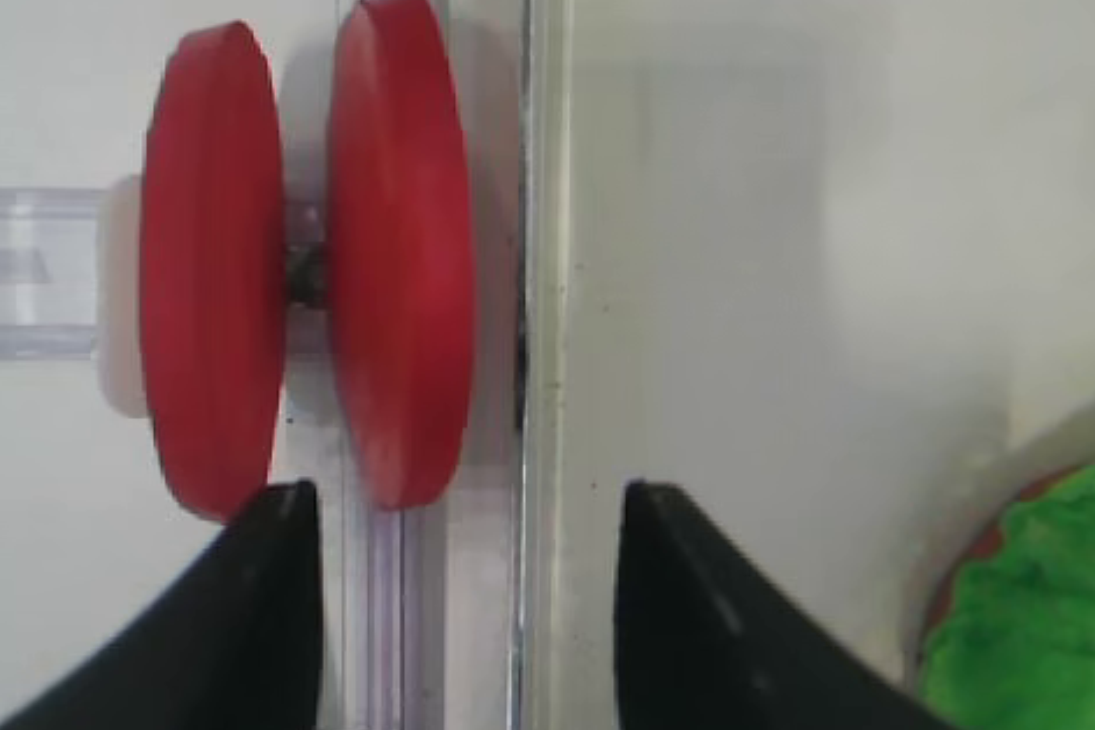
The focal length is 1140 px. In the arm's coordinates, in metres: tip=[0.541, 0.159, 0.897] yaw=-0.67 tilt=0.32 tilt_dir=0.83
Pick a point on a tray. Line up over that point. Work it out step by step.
Tray: at (538, 459)
Going straight down, the gripper lands at: (462, 443)
Gap right in the picture ≈ 0.017 m
Gap up in the picture ≈ -0.018 m
Picture right, in the arm's axes = (cos(yaw), sin(yaw)) = (cos(-0.67), sin(-0.67)) = (0.784, -0.621)
Picture up, in the arm's axes = (-sin(yaw), cos(yaw)) = (0.621, 0.784)
Move = gap right · picture right + gap up · picture up = 0.017 · (0.784, -0.621) + (-0.018) · (0.621, 0.784) = (0.002, -0.025) m
New position = tip + move = (0.541, 0.159) + (0.002, -0.025) = (0.543, 0.134) m
Length of the move = √(0.002² + (-0.025)²) = 0.025 m
Lined up to begin with (within 0.02 m)? 0.025 ≥ 0.02, so no
